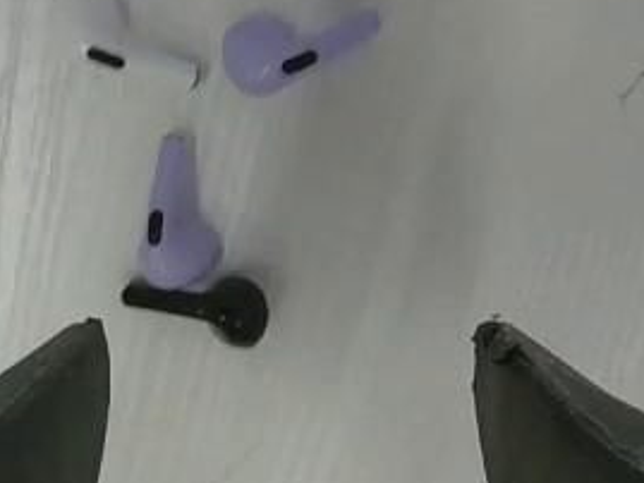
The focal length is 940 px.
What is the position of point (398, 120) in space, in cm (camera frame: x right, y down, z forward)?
(1.7, -2.6, 20.3)

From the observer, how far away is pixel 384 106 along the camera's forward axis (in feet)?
0.66

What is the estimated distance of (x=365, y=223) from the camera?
0.687 ft

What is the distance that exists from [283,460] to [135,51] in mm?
102

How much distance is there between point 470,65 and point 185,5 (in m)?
0.06

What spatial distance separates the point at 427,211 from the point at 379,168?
0.01 meters

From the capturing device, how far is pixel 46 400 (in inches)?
4.35

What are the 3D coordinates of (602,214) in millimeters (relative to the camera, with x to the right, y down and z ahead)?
(63, -6, 211)

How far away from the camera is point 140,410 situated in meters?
0.22

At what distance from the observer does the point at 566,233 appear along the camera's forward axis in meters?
0.21

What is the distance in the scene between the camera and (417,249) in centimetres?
21.2

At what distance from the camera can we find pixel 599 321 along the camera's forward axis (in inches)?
8.56

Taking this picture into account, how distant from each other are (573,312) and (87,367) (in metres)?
0.12

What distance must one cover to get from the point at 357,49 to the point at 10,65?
74mm

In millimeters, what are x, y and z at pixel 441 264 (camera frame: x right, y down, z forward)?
(27, 5, 213)

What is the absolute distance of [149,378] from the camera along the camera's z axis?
218 mm

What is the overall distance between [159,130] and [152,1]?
27mm

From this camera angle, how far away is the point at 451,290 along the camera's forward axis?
214 mm
